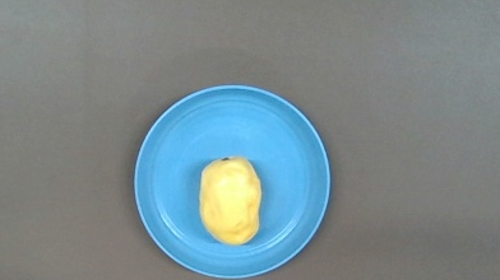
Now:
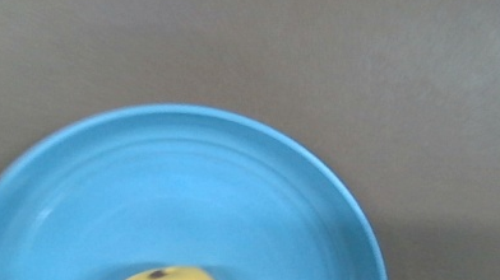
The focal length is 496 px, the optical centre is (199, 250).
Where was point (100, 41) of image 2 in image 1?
[201, 55]
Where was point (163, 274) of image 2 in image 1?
[228, 158]
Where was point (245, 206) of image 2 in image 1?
[265, 132]
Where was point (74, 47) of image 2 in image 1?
[190, 58]
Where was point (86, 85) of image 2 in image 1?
[194, 75]
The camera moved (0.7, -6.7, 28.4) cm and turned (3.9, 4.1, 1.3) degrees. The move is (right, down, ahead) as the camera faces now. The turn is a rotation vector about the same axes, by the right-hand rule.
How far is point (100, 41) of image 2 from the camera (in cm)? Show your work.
Match in image 1: (201, 55)
Lens distortion: small
With the camera's turn undone = (201, 55) rotated by (-3.9, -4.1, -1.3) degrees = (162, 93)
Parallax in x = 162 - 100 = 62 px
Pixels from centre = 162 - 199 = -37 px
Depth = (focal length · move right - pixels from centre · move ahead) / parallax = (496 · 0.7 - (-37) · 28.4) / 62 = (347.2 - (-1050.8)) / 62 = 1398 / 62 = 22.5 cm
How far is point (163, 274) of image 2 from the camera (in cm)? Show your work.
Match in image 1: (228, 158)
Lens distortion: small
With the camera's turn undone = (228, 158) rotated by (-3.9, -4.1, -1.3) degrees = (191, 192)
Parallax in y = 192 - 274 = -82 px
Pixels from centre = 192 - 250 = -58 px
Depth = (focal length · move down - pixels from centre · move ahead) / parallax = (496 · (-6.7) - (-58) · 28.4) / (-82) = (-3323.2 - (-1647.2)) / (-82) = -1676 / (-82) = 20.4 cm
